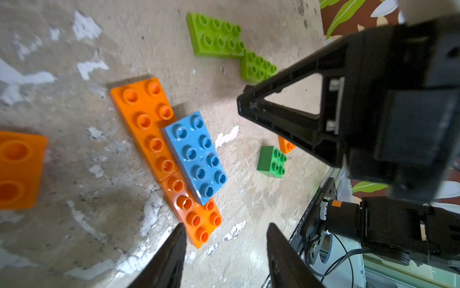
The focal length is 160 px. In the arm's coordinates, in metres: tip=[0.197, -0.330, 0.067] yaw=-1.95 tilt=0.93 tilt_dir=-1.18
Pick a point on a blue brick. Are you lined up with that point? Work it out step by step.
Blue brick: pixel (195, 157)
Where the gripper would land if lowered straight down: (188, 215)
Gap right in the image ≈ -0.003 m
Gap up in the image ≈ 0.043 m
Image right, in the arm's axes = (cos(yaw), sin(yaw)) = (cos(-1.95), sin(-1.95)) = (-0.370, -0.929)
Image up, in the arm's axes = (-sin(yaw), cos(yaw)) = (0.929, -0.370)
Move = gap right · image right + gap up · image up = -0.003 · (-0.370, -0.929) + 0.043 · (0.929, -0.370) = (0.041, -0.013) m
Target = tip + move = (0.197, -0.330) + (0.041, -0.013) = (0.238, -0.343) m
Length of the move = √(0.041² + (-0.013)²) = 0.043 m
Lined up (within 0.02 m)? 0.043 ≥ 0.02, so no
